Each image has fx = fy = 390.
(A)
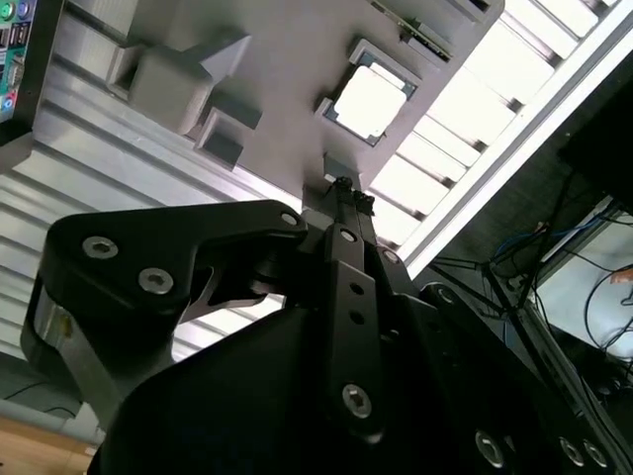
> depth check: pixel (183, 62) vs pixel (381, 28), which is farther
Pixel (381, 28)
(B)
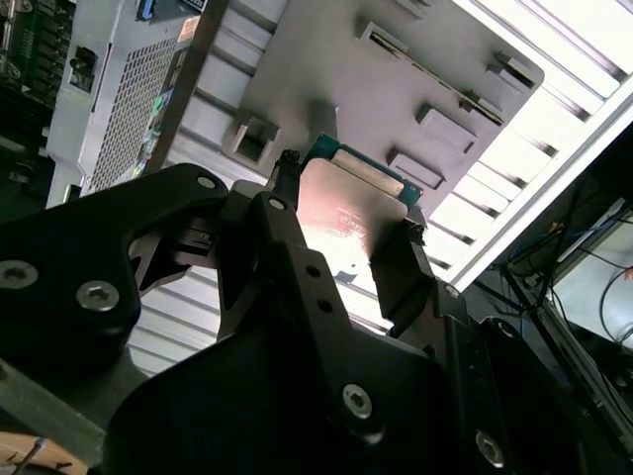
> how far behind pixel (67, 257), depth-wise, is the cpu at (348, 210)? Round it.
8 cm
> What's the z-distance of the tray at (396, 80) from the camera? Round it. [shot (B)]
34 cm
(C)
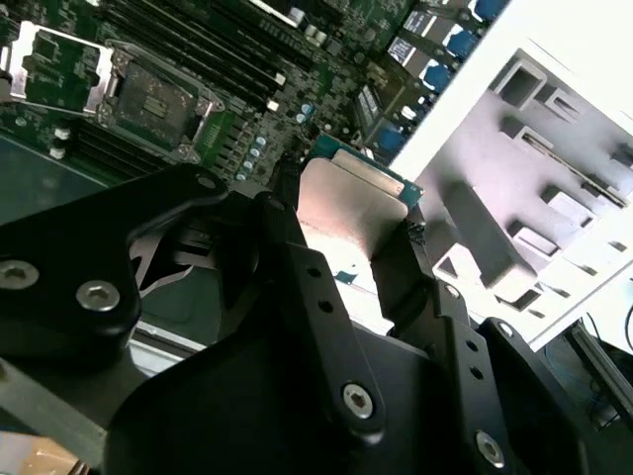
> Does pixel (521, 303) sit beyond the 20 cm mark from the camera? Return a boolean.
True
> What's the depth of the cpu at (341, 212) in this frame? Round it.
14 cm
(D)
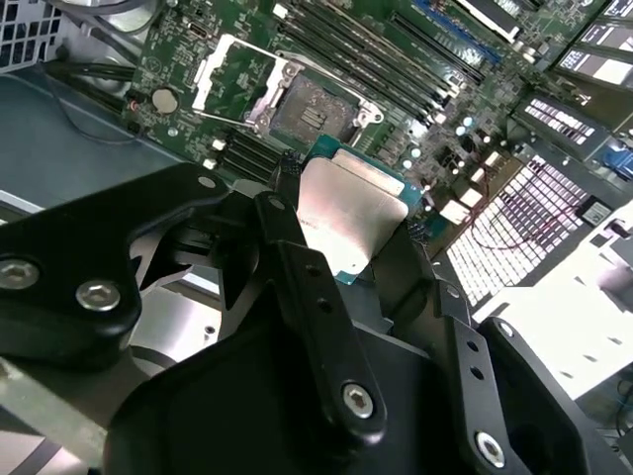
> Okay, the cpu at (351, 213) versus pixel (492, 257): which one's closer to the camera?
The cpu at (351, 213)
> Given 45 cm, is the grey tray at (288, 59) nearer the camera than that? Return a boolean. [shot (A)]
True
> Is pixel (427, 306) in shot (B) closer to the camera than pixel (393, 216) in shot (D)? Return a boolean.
True
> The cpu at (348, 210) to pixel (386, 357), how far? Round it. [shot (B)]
8 cm
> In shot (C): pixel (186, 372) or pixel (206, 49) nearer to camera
Pixel (186, 372)
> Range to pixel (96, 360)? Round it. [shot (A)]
7 cm
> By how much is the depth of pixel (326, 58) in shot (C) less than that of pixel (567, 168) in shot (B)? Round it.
7 cm
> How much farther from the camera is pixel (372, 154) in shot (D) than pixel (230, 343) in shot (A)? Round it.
28 cm
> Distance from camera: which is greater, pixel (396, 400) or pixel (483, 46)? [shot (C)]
Pixel (483, 46)
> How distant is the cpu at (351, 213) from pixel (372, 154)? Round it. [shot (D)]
22 cm
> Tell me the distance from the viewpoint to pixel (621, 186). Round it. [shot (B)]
107 cm
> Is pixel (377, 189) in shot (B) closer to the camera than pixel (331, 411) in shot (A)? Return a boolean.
False
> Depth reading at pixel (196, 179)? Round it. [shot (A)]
35 cm
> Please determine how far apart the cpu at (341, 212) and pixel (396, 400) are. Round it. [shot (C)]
8 cm
